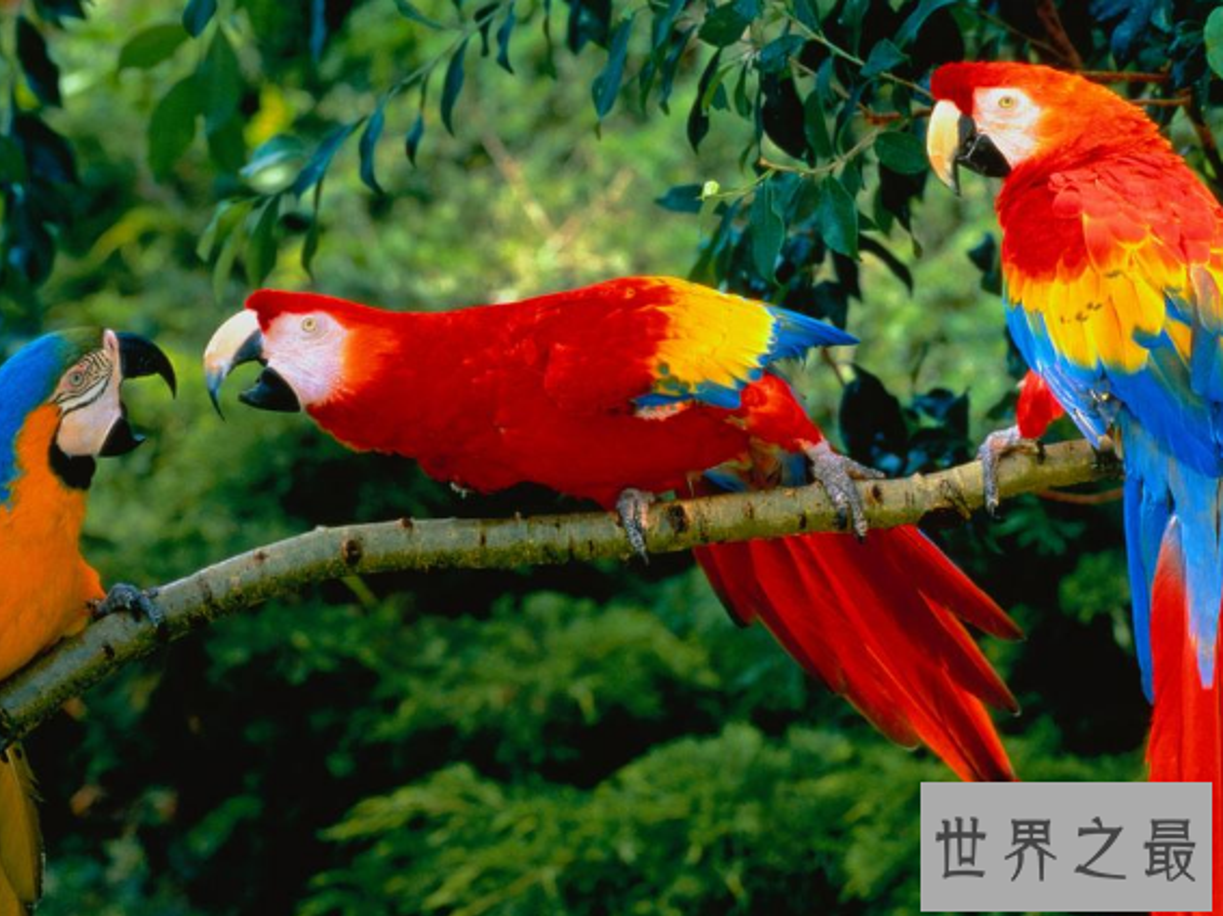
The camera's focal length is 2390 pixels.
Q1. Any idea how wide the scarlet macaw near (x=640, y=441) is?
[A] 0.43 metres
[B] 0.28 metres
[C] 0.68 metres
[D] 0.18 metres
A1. D

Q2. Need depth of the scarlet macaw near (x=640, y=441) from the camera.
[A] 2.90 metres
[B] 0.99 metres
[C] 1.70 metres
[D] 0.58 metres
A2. C

